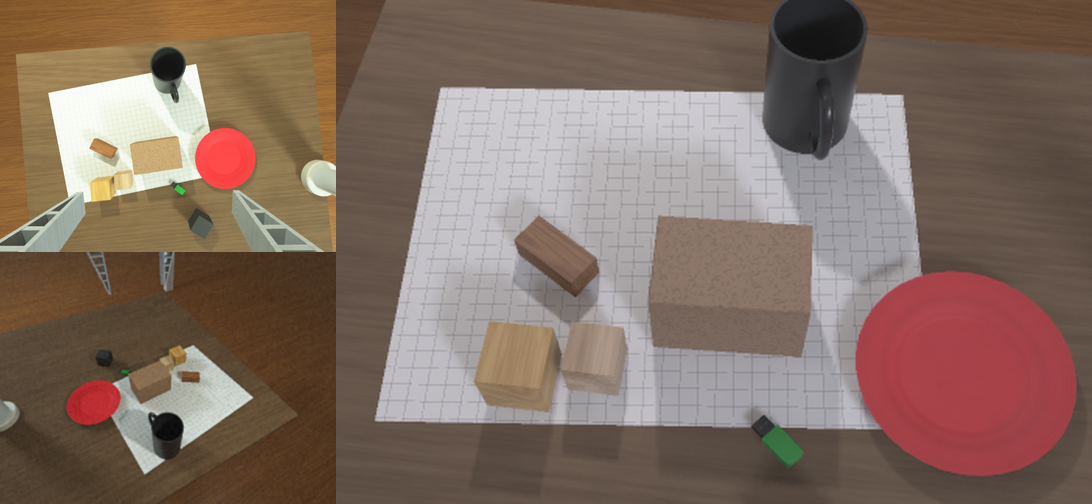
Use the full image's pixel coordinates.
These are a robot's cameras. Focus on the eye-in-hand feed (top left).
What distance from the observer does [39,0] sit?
42.81 inches

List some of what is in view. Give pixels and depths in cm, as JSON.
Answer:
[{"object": "plug", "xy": [178, 188], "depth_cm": 44.6}, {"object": "mug", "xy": [168, 70], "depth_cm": 45.6}, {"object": "block", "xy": [123, 180], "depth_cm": 41.6}, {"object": "box", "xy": [156, 155], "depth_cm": 38.2}, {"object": "plate", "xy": [225, 158], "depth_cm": 45.5}, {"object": "cube", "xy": [200, 223], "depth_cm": 41.5}]

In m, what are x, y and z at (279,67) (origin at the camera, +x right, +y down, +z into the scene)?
(0.300, -0.157, 0.467)

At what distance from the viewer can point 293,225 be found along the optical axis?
460 mm

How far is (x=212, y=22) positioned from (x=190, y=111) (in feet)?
3.032

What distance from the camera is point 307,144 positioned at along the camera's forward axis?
1.525ft

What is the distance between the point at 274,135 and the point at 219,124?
0.493ft

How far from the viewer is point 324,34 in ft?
3.673

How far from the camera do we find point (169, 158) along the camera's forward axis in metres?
0.383

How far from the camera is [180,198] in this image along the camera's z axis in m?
0.455

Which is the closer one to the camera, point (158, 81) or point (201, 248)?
point (158, 81)

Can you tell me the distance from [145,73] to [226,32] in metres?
0.899

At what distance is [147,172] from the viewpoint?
15.00 inches

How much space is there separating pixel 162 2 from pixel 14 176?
141.9cm

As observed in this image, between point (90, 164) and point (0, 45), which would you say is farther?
point (0, 45)

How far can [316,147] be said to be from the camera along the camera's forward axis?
46.5cm

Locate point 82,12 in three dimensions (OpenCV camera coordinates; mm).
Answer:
(-538, -713, 1091)
